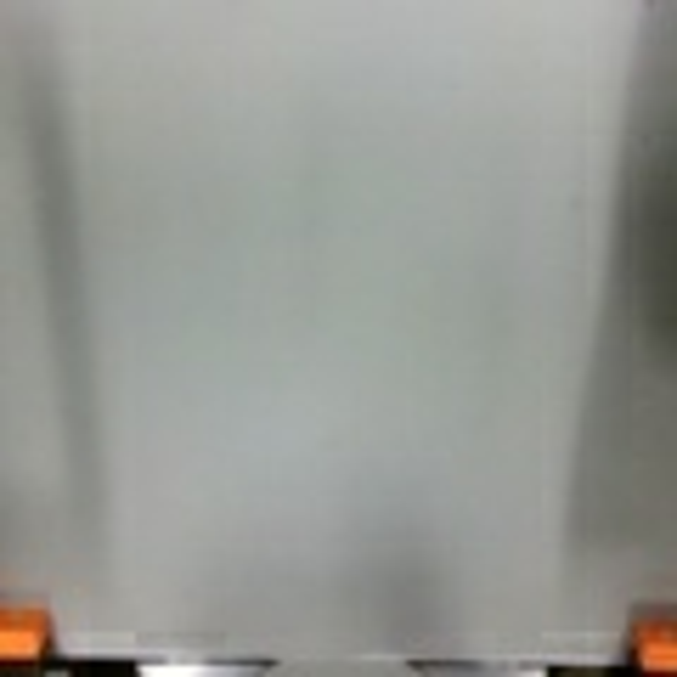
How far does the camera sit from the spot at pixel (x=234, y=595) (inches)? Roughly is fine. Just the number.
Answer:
15
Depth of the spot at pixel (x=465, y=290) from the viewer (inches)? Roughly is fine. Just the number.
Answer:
13
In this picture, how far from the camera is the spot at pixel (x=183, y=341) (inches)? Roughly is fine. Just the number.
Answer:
13
